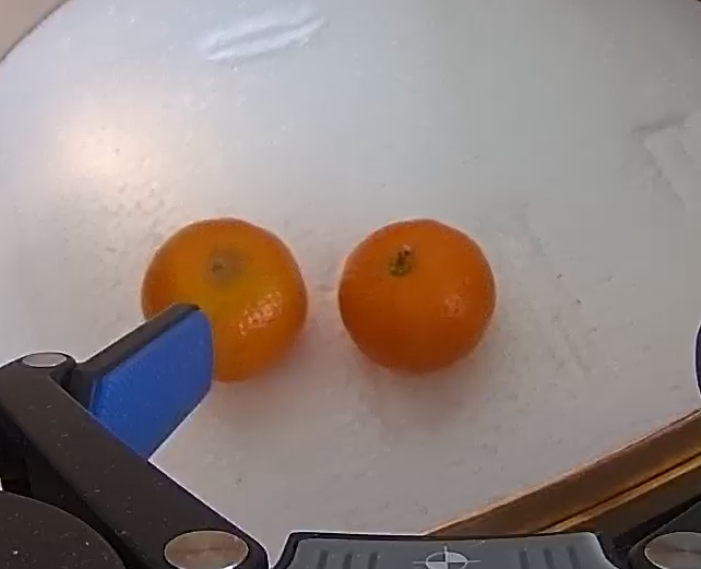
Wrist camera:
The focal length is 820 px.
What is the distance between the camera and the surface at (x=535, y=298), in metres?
0.25 m
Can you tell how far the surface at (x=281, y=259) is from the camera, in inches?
9 in
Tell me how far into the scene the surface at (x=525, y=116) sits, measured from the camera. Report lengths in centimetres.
29 cm
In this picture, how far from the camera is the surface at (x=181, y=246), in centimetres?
23 cm
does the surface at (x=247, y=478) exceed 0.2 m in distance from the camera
Yes
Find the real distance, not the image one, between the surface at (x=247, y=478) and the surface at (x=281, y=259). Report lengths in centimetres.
7 cm
